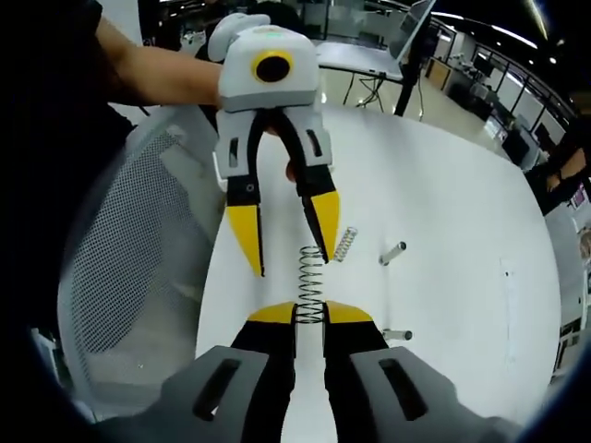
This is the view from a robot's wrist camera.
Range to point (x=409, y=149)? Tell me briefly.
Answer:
Point (x=409, y=149) sits 402 millimeters from the camera.
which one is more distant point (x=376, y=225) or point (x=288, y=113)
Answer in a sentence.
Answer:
Between point (x=288, y=113) and point (x=376, y=225), the one that lies farther from the camera is point (x=376, y=225).
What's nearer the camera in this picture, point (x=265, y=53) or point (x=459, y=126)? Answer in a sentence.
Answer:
In this photo, of point (x=265, y=53) and point (x=459, y=126), the one closer to the camera is point (x=265, y=53).
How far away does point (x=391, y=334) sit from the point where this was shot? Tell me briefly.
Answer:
Point (x=391, y=334) has a depth from the camera of 185 millimeters.
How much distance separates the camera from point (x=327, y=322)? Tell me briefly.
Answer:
Point (x=327, y=322) has a depth from the camera of 86 millimeters.
